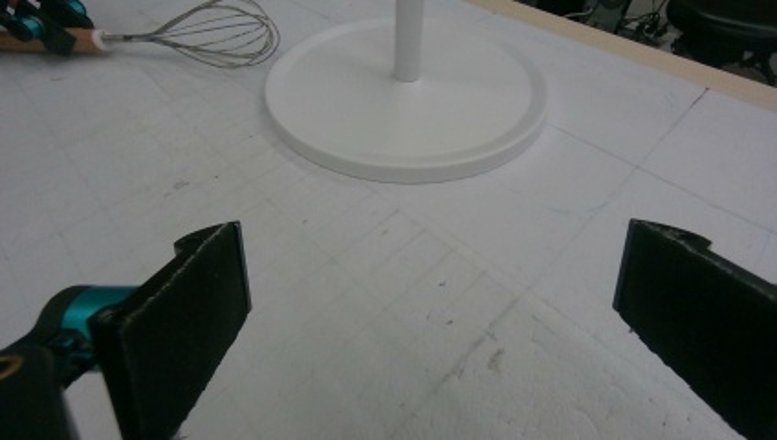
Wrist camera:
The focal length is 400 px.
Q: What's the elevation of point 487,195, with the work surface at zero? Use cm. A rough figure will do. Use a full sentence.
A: Measured up from the work surface, point 487,195 is at 0 cm.
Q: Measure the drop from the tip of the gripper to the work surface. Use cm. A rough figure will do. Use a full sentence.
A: To bring its tips level with the work surface, the hand must descend 8 cm.
